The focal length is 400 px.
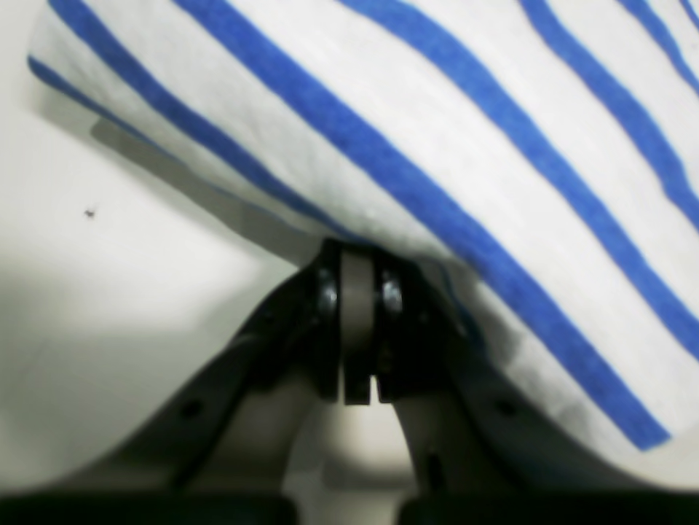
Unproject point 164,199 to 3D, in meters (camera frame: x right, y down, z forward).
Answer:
(-0.055, -0.019, 0.119)

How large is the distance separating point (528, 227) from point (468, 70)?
4.4 centimetres

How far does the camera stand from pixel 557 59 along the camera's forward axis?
0.110 metres

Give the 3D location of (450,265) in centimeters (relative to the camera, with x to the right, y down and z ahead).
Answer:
(2.6, 0.1, 10.2)

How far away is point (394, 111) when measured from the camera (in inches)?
3.88

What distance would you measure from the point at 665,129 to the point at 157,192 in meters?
0.152

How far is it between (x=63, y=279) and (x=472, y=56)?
0.134 metres

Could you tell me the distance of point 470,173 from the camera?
10.2cm

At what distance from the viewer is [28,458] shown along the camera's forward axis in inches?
4.83

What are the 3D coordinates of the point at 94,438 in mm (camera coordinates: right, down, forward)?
(-79, 55, 122)

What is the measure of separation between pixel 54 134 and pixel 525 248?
0.137 m

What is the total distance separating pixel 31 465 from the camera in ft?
0.403

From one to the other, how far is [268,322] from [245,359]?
12 mm

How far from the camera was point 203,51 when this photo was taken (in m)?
0.094

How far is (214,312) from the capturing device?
0.121 metres

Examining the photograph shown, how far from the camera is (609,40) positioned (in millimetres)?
113

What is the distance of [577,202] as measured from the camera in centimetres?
10.8

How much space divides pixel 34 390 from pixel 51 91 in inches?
3.55
